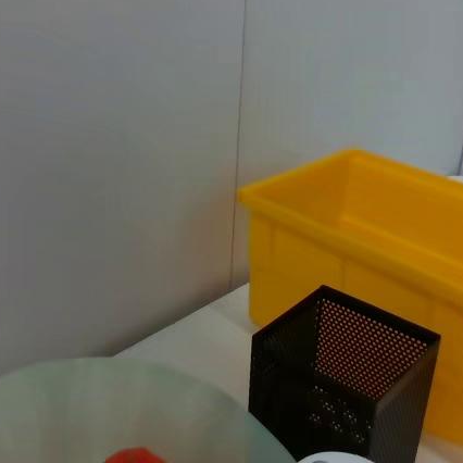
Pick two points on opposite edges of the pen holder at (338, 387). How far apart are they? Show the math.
Actual span ≈ 9.9 cm
Edge pixels: (250, 362), (428, 397)
Span in the image = √((428 − 250)² + (397 − 362)²) = 181 px
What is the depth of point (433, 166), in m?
0.786
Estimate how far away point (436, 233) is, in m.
0.517
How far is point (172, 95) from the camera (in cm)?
47.4
